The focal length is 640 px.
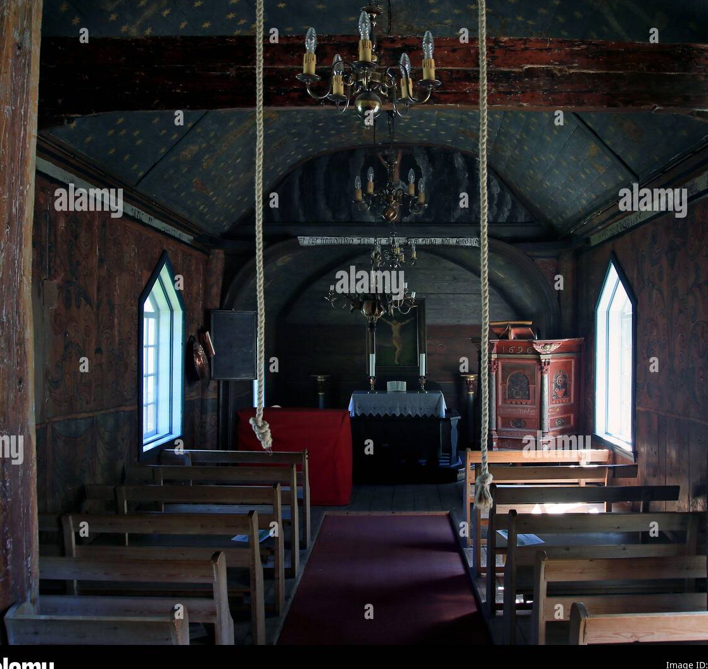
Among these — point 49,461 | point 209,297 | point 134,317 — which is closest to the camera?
point 49,461

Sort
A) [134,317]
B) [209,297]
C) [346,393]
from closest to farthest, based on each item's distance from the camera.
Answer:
[134,317]
[209,297]
[346,393]

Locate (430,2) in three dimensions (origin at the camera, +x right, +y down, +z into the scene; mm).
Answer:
(681, -2944, 5576)

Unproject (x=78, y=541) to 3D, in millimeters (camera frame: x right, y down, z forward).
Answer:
(-1922, 1442, 4581)

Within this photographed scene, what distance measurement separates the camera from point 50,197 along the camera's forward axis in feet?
16.8

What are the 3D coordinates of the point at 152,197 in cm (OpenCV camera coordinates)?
(-215, -147, 687)

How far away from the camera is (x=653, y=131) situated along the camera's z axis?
5348 mm

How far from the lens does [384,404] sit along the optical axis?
945 centimetres

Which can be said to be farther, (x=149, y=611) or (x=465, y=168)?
(x=465, y=168)

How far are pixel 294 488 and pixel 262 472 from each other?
37 cm

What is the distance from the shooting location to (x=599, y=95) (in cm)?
408

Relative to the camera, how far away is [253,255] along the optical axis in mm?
9490

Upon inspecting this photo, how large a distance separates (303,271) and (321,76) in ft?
24.1

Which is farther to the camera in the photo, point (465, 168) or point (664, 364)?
point (465, 168)

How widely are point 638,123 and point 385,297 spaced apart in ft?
14.2

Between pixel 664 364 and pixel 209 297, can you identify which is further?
pixel 209 297

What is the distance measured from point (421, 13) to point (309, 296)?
6.60 m

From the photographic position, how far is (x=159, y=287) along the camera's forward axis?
7702 millimetres

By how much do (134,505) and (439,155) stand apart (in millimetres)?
6812

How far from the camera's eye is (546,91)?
13.5ft

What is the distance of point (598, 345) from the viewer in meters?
8.05

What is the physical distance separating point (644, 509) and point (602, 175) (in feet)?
11.7

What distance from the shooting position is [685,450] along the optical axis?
17.4ft
